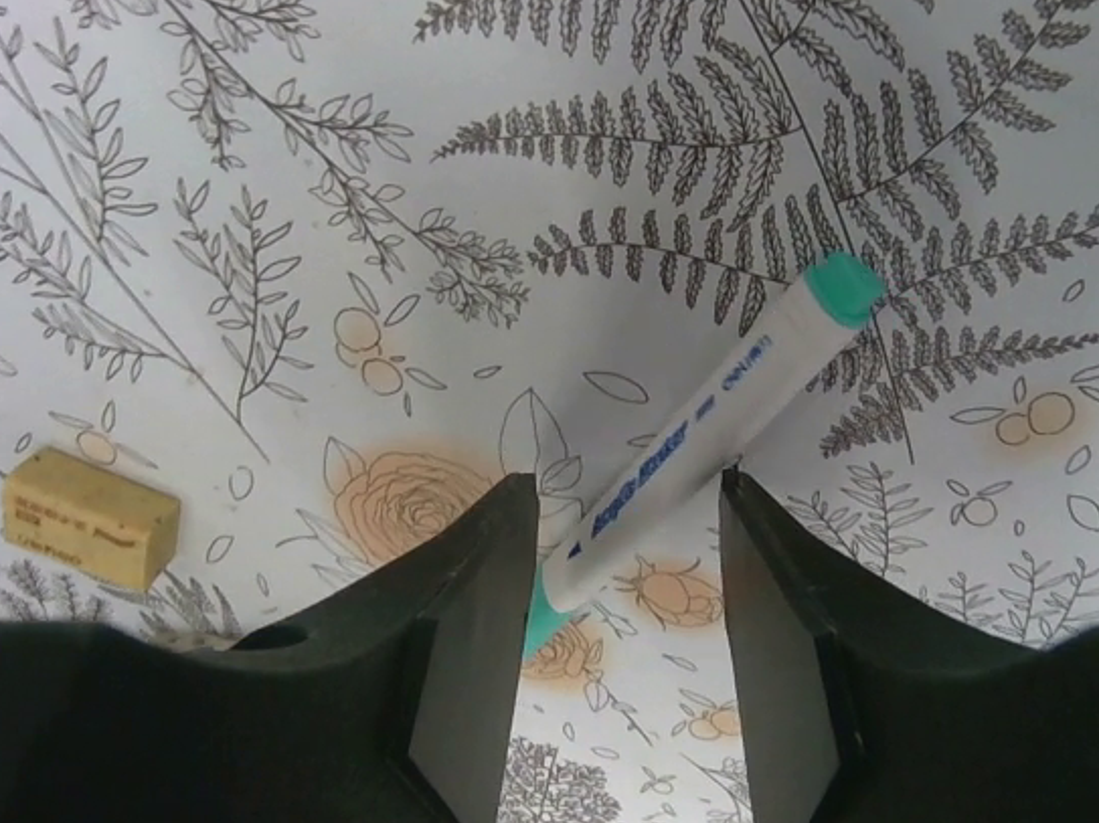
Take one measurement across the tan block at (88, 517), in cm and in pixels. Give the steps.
Real span ≈ 2.3 cm
Edge pixels: (70, 565), (108, 469)
Apparent span = √((108 - 70)² + (565 - 469)²) = 103 px
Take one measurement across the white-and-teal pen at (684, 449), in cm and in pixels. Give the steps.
Real span ≈ 1.3 cm
Edge pixels: (663, 429), (713, 477)
Apparent span = √((713 - 663)² + (477 - 429)²) = 69 px
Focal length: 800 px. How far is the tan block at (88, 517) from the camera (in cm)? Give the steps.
Depth = focal length × real span / apparent span = 800 × 2.3 / 103 = 17.9 cm
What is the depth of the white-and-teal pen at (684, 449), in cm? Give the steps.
Depth = focal length × real span / apparent span = 800 × 1.3 / 69 = 15.1 cm
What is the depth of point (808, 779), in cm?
7.0
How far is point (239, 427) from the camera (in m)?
0.166
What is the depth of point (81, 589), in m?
0.205
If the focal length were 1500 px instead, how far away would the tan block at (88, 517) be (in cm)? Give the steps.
Depth = focal length × real span / apparent span = 1500 × 2.3 / 103 = 33.5 cm
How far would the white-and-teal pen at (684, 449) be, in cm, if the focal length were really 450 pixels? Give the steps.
Depth = focal length × real span / apparent span = 450 × 1.3 / 69 = 8.5 cm
